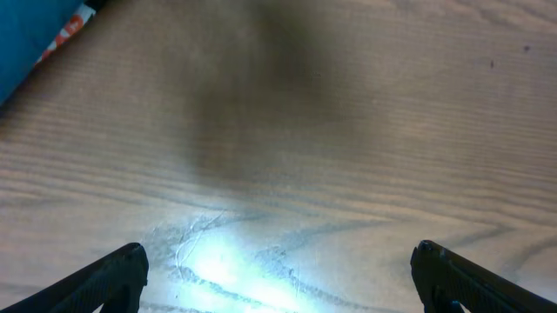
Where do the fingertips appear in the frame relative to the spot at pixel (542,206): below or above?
below
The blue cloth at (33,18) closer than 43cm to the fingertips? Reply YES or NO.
YES
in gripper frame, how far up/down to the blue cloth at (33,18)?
up by 7.3cm
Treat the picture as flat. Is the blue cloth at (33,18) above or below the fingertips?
above
